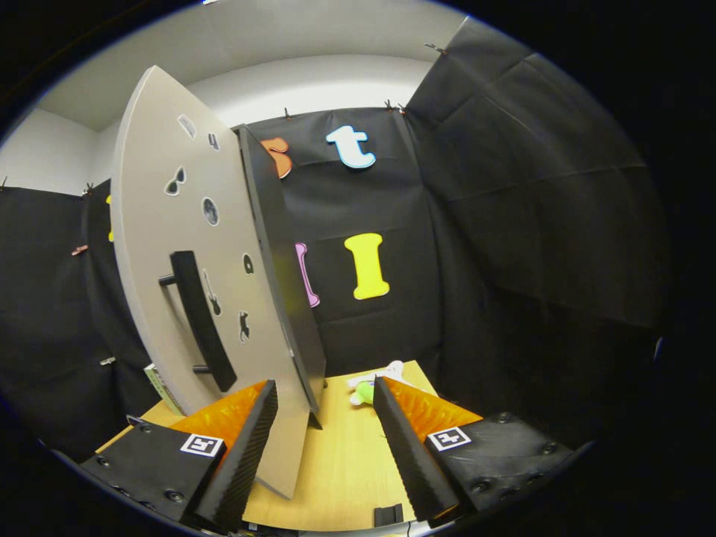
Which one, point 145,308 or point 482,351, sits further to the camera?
point 482,351

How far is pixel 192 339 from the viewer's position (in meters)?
0.169

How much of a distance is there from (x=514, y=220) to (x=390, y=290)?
0.588m

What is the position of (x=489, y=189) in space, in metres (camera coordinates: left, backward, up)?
(-0.436, -0.655, 0.283)

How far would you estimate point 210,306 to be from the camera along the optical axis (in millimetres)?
222

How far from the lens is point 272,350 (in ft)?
1.207

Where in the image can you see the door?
[189, 246]

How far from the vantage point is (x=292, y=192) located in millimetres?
904

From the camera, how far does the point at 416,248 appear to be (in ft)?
3.326

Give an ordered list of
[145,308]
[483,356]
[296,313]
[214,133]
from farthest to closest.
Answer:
1. [483,356]
2. [296,313]
3. [214,133]
4. [145,308]

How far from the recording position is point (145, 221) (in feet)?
0.451

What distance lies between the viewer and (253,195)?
0.424 meters

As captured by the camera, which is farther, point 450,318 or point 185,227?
point 450,318

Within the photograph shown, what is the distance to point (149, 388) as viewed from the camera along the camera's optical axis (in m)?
0.632

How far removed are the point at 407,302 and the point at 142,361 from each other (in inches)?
47.52

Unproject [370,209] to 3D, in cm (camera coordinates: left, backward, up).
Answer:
(-5.6, -96.6, 27.4)

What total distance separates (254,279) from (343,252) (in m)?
0.599

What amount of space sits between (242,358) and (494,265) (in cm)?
77.4
